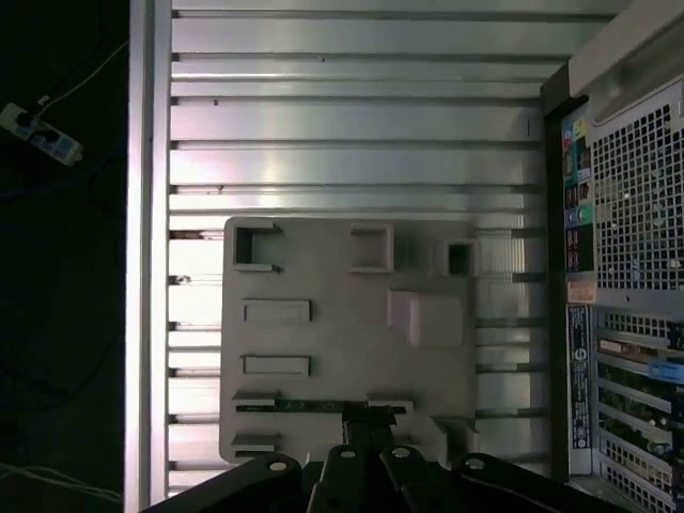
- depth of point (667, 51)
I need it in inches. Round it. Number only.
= 10
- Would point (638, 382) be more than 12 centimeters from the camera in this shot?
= yes
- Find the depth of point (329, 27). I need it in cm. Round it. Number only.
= 38
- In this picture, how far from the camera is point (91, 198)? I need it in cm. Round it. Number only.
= 115
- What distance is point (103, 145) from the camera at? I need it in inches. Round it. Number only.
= 46
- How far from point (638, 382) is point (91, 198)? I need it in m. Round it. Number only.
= 1.27
